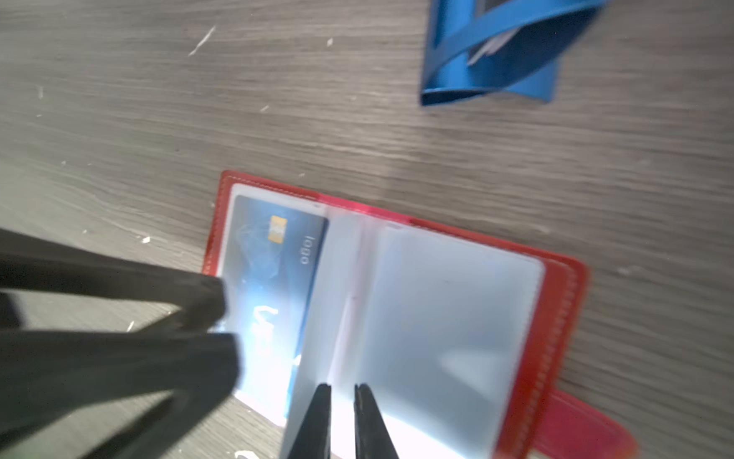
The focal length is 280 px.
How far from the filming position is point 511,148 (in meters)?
0.103

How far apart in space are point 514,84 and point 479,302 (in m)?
0.068

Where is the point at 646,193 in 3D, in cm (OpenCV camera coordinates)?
(8.4, -1.0, 9.2)

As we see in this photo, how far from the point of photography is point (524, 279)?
0.100 meters

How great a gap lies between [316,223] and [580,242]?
9.6cm

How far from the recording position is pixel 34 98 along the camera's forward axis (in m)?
0.213

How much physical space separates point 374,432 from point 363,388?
0.018 meters

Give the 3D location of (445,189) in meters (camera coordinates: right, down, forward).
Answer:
(0.029, -0.014, 0.110)

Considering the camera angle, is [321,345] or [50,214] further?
[50,214]

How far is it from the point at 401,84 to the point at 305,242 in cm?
7.3

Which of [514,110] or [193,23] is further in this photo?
[193,23]

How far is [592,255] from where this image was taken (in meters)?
0.096

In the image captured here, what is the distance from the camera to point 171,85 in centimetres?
15.9

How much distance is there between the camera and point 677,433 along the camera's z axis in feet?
0.294

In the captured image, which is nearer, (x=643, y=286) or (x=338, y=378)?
(x=643, y=286)

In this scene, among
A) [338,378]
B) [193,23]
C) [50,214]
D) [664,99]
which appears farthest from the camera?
[50,214]

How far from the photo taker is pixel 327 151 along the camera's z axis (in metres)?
0.126

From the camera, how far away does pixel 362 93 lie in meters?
0.121

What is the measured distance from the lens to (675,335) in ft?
0.295

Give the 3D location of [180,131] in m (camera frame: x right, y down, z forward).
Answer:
(-0.109, -0.053, 0.157)

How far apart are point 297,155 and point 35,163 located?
10.08 inches

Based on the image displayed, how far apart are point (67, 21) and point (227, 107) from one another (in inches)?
7.09

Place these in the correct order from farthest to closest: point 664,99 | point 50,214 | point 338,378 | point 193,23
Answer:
1. point 50,214
2. point 193,23
3. point 338,378
4. point 664,99
